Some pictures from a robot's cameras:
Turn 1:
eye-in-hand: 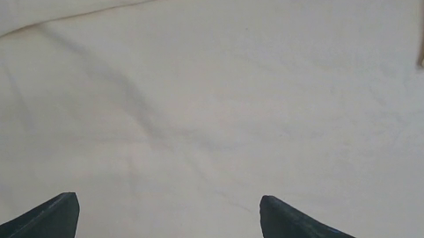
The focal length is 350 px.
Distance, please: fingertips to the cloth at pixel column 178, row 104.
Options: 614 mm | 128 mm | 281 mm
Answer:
128 mm
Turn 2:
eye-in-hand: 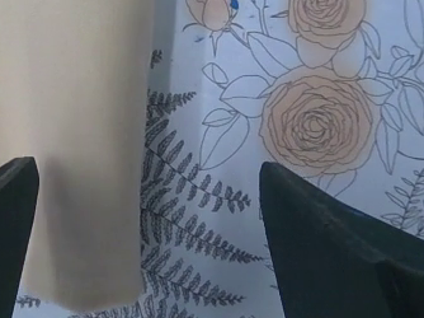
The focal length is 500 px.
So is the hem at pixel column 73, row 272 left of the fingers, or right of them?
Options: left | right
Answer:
left
